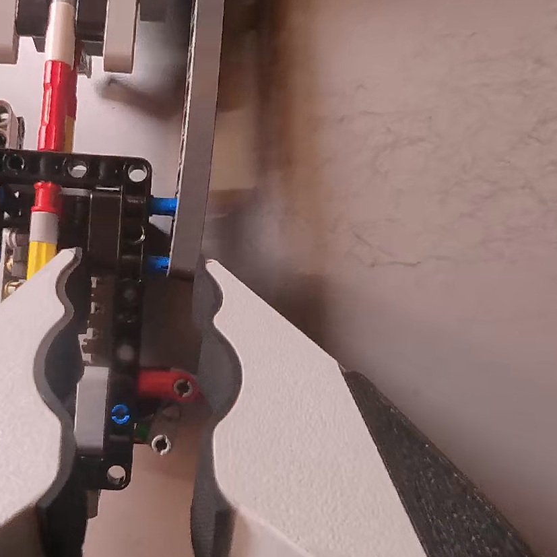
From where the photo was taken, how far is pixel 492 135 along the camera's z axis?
0.535ft

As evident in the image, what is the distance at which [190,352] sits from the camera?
0.18m

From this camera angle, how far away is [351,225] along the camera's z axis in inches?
6.71

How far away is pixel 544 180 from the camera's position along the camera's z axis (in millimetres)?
160

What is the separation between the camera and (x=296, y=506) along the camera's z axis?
7.2 centimetres

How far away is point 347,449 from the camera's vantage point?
0.08 m

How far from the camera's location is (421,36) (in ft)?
0.55

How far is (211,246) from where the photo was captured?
0.592 ft

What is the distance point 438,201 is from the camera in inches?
6.52
